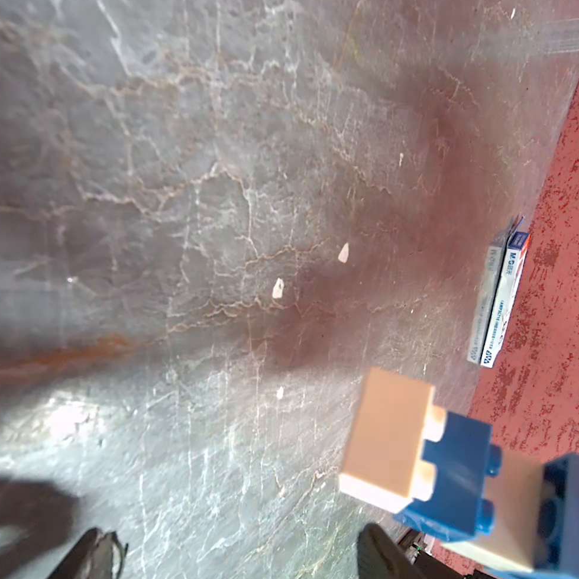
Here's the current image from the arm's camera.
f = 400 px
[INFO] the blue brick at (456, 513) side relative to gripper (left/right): right
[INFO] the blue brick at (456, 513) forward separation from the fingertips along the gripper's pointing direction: 1.5 centimetres
